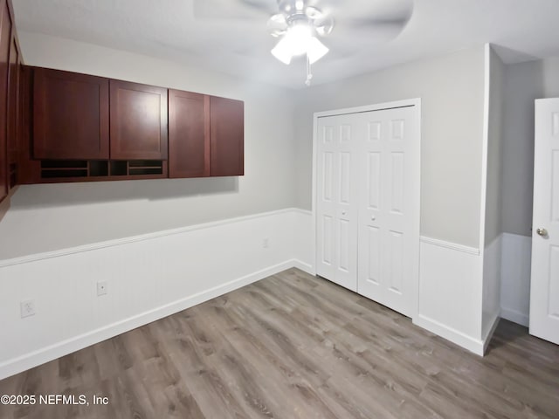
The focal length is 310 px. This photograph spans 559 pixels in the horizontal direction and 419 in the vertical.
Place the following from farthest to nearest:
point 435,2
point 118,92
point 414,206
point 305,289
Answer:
point 305,289 > point 414,206 > point 118,92 > point 435,2

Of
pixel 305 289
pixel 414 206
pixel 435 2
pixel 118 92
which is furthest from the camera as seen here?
pixel 305 289

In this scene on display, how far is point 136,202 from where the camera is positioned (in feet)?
9.05

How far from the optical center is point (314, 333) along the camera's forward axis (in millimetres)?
2762

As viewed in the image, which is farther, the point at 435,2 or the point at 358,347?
the point at 358,347

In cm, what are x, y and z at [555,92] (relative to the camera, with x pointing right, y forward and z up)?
(230, 257, 97)

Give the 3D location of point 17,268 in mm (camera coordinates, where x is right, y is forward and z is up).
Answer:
(-1885, 2211, -423)

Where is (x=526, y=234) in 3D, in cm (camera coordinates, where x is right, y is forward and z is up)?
(228, 284, -23)

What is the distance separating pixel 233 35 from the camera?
222 cm

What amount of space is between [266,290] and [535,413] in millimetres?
2436

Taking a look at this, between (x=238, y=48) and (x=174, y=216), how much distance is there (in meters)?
1.63

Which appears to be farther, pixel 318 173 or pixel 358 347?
pixel 318 173

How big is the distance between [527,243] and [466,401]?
166 cm

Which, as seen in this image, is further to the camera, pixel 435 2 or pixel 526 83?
pixel 526 83

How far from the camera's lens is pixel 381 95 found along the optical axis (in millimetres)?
3025

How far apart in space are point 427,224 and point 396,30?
161cm

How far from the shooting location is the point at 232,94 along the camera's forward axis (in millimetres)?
3344

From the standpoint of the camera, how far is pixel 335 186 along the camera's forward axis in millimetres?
3588

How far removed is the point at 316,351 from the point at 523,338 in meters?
1.82

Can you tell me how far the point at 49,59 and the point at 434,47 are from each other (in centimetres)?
291

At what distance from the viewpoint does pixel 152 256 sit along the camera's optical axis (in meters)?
2.89

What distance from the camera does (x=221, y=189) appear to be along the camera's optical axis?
11.0ft

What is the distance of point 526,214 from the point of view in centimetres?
282
